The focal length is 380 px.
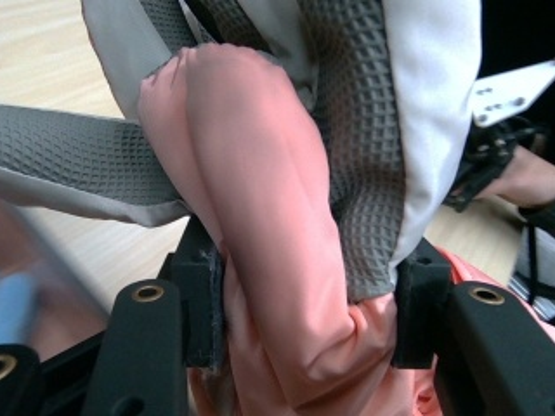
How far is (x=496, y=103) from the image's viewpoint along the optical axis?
351 mm

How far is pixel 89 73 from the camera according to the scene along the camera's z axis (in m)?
0.34

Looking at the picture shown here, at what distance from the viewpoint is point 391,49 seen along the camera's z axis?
6.2 centimetres

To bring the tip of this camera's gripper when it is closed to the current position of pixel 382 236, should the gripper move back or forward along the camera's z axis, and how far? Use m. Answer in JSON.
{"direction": "back", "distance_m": 0.038}

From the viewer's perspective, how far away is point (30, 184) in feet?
0.27

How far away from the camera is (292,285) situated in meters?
0.07

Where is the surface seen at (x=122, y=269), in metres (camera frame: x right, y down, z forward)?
(-0.111, 0.044, 0.261)

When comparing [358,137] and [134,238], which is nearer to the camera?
[358,137]

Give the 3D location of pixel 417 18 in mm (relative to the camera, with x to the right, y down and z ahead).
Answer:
(22, -31, 61)

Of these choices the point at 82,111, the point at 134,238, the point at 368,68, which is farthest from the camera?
the point at 82,111

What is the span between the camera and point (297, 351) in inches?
2.85

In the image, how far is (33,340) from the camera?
214mm

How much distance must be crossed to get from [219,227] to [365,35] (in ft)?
0.14

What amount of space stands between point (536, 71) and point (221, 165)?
15.17 inches

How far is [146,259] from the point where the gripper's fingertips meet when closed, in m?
0.19

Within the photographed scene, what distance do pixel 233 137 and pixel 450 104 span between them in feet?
0.13

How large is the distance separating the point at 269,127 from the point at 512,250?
0.50m

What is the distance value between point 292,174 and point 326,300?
0.082 ft

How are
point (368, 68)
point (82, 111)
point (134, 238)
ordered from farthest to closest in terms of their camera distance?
point (82, 111) > point (134, 238) > point (368, 68)

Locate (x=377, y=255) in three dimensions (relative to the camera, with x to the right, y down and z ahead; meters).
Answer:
(0.020, 0.010, 0.076)

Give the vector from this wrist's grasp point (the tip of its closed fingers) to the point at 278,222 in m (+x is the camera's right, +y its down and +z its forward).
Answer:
(-0.005, -0.004, -0.044)

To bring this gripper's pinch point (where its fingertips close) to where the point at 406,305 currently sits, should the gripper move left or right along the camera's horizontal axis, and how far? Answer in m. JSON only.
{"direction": "right", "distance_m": 0.021}

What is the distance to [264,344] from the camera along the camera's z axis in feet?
0.26

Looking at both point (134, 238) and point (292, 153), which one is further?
point (134, 238)

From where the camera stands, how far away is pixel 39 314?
22.2 centimetres

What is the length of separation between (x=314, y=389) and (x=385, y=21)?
0.228ft

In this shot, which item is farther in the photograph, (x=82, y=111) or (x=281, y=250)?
(x=82, y=111)
